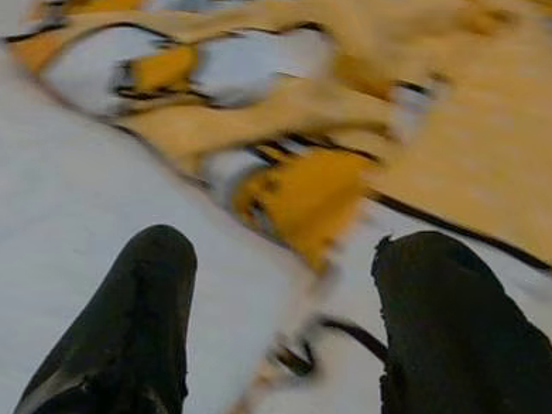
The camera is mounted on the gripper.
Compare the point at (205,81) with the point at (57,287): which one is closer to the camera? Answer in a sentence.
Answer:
I'd say the point at (57,287).
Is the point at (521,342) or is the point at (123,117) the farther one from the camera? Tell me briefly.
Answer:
Looks like the point at (123,117).
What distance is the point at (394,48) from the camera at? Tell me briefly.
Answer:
15.8 inches, roughly.
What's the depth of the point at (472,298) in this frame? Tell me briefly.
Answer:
Around 3.1 inches.
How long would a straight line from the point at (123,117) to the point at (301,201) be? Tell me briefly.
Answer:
6.6 inches or so.
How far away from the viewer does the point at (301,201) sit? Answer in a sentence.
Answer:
The point at (301,201) sits about 12.8 inches away.
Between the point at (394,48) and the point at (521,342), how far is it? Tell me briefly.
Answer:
~14.0 inches
